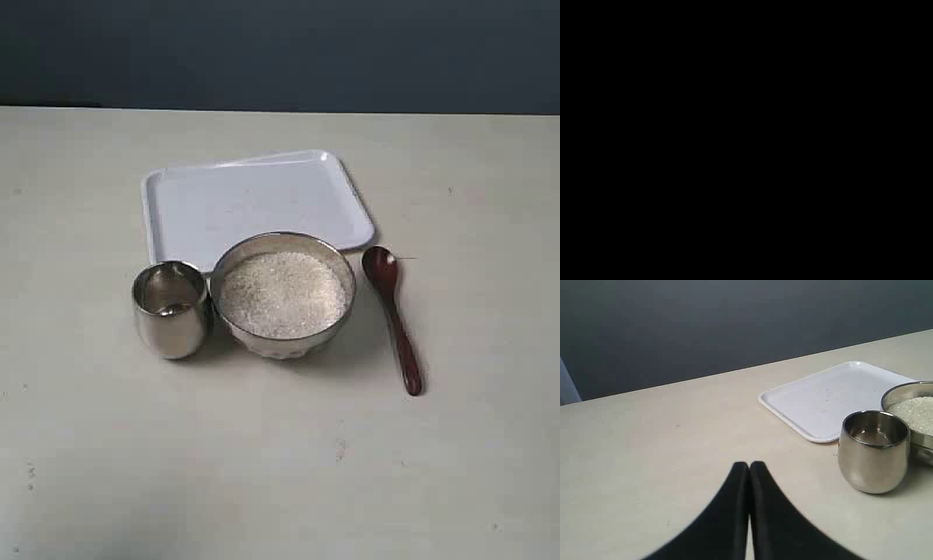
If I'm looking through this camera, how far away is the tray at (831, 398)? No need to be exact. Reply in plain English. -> Approximately 55 cm.
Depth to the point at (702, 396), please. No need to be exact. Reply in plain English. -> I'd say 63 cm.
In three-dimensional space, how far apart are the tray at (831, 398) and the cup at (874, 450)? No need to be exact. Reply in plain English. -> Somewhere around 25 cm.
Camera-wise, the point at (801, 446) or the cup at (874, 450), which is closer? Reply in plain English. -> The cup at (874, 450).
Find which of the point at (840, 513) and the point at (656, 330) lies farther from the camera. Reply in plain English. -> the point at (656, 330)
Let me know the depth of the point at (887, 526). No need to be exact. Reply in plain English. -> 31 cm, roughly.
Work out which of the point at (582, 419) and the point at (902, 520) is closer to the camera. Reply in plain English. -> The point at (902, 520) is nearer the lens.
